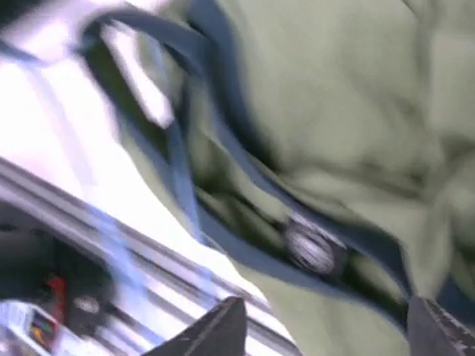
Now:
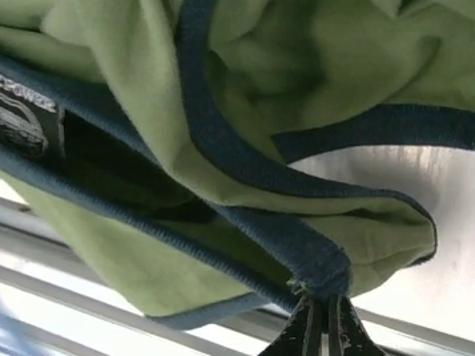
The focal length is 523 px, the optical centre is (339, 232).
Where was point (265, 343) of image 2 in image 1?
out of view
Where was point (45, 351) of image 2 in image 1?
out of view
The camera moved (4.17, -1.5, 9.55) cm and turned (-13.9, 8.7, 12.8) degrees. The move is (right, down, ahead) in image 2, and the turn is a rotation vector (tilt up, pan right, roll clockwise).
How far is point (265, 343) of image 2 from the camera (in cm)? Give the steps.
In image 1: out of view, so can't triangulate
Depth ≈ 23.6 cm
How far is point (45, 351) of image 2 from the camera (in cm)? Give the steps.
In image 1: out of view, so can't triangulate
Depth ≈ 28.4 cm
